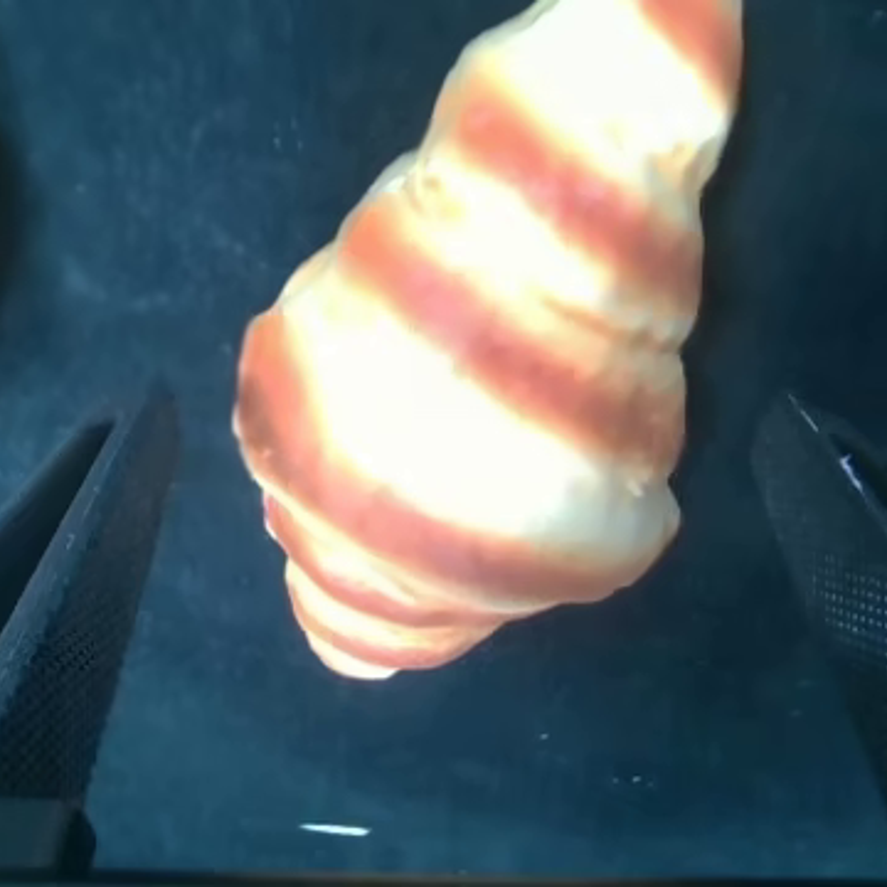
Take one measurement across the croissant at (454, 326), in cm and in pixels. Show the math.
Actual size ≈ 6.8 cm
Edge pixels: (276, 302), (682, 358)
Size in pixels = √((682 − 276)² + (358 − 302)²) = 410 px
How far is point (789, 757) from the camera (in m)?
0.208
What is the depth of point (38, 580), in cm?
8.8
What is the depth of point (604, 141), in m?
0.111
